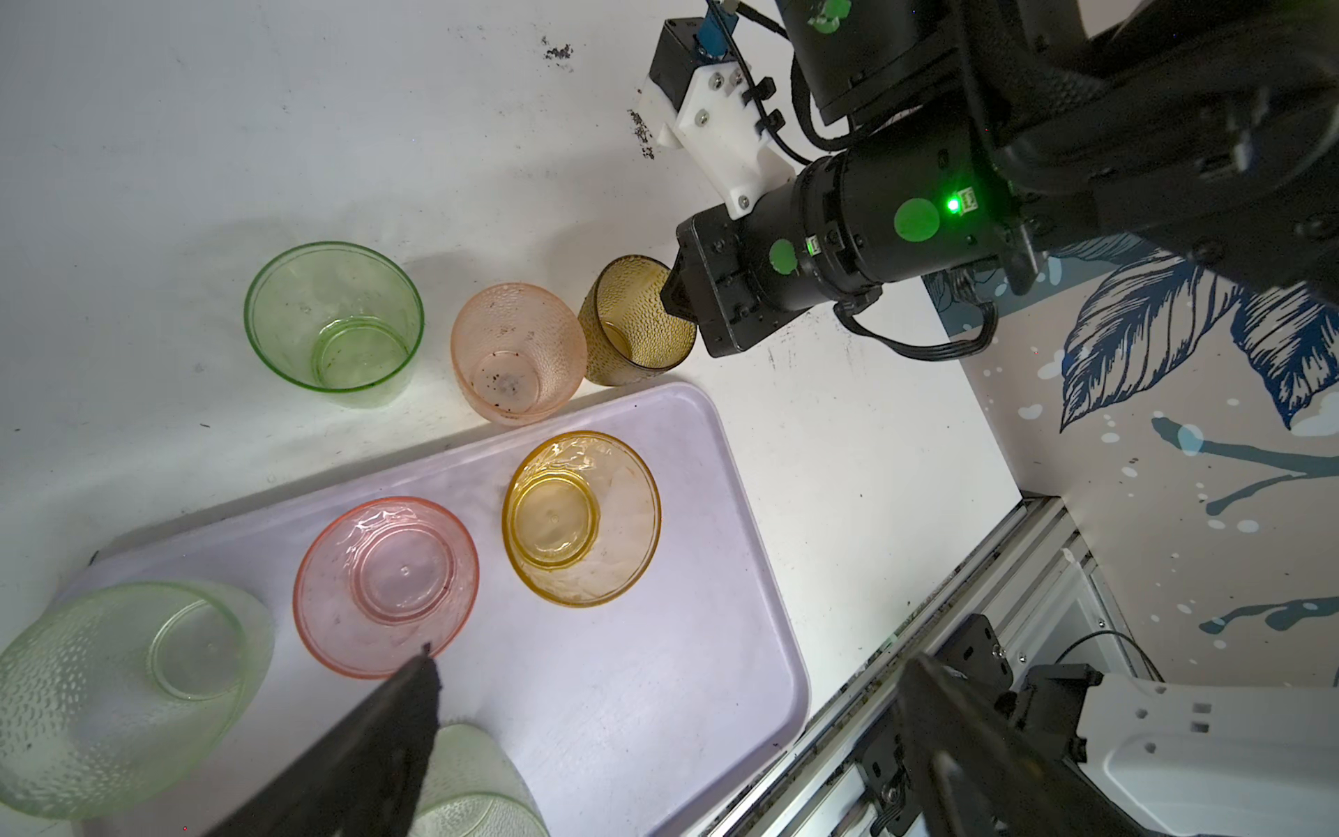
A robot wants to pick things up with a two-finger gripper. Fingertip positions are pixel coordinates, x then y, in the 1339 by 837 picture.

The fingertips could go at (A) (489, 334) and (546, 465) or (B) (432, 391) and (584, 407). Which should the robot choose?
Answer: B

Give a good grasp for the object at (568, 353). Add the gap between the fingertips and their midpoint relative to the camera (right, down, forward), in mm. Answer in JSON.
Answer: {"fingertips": [[435, 388], [586, 398]], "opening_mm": 87, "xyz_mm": [-91, -8, 284]}

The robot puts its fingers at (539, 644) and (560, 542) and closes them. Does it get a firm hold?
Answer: Yes

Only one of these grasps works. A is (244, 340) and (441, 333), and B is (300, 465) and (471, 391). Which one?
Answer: A

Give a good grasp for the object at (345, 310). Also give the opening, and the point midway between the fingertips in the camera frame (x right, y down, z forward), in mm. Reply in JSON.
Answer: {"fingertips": [[250, 370], [434, 308]], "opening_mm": 90, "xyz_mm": [-170, -36, 254]}

